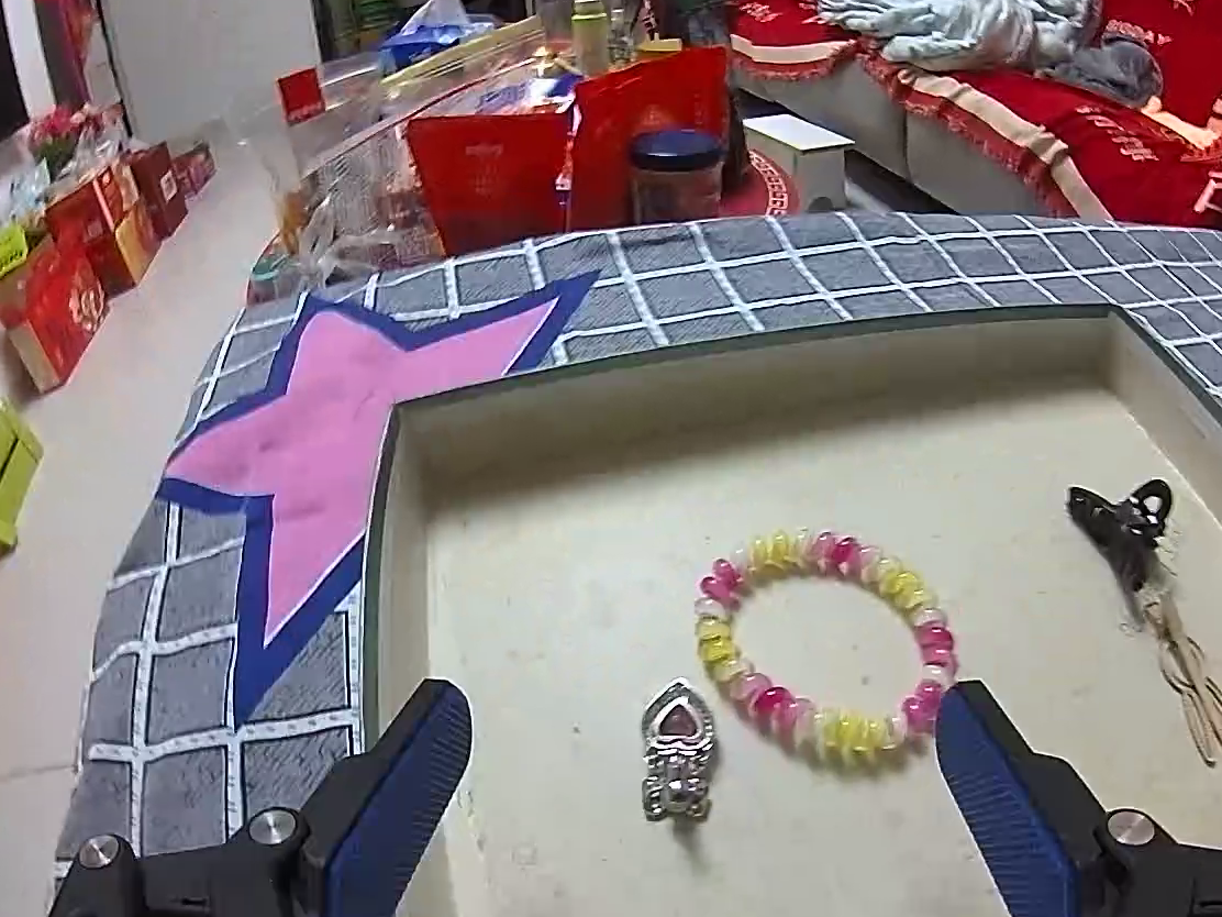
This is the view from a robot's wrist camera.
The silver charm near 679,722 less wide than 0.03 m? (Y/N)
Answer:
Y.
How far away does the silver charm near 679,722 sit from the point where this was shot?
Answer:
0.16 m.
